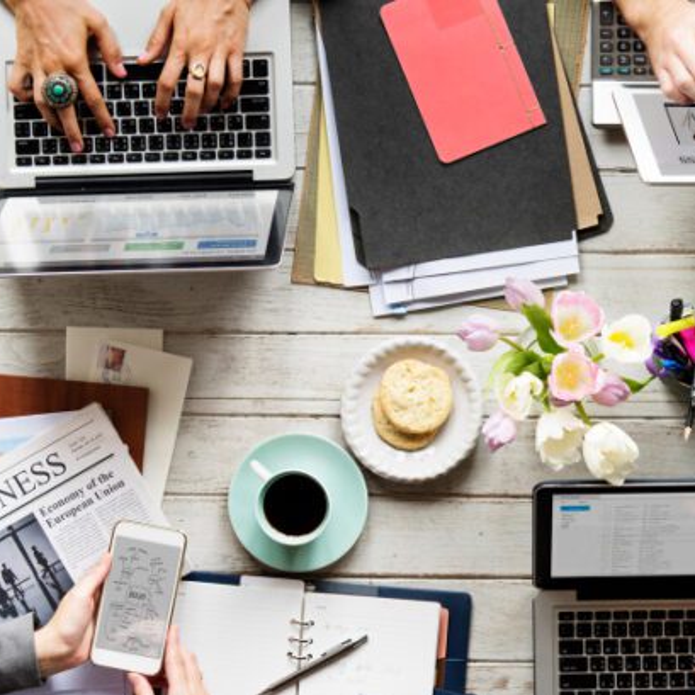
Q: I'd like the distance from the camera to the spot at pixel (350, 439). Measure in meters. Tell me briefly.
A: Somewhere near 1.47 m.
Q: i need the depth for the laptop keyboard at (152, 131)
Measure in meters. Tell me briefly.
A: Roughly 1.45 m.
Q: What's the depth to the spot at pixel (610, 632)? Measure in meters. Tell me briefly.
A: About 1.47 m from the camera.
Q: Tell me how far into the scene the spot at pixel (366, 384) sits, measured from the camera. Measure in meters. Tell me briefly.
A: Around 1.48 m.
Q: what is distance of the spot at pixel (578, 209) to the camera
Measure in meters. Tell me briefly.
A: 1.50 m from the camera.
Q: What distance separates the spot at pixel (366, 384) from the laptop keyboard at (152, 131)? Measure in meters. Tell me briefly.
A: Straight line: 0.33 m.
